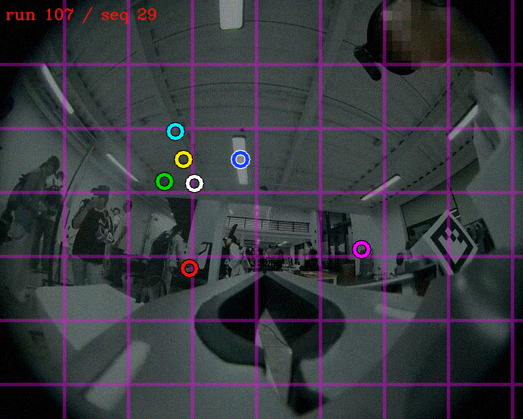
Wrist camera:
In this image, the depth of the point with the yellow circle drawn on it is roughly 2.27 m.
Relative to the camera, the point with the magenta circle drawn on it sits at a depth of 4.06 m.
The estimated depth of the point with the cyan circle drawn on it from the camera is 1.42 m.
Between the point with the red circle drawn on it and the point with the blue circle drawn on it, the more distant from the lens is the point with the red circle drawn on it.
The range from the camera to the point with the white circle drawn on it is 3.16 m.
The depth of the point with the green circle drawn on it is 3.04 m.
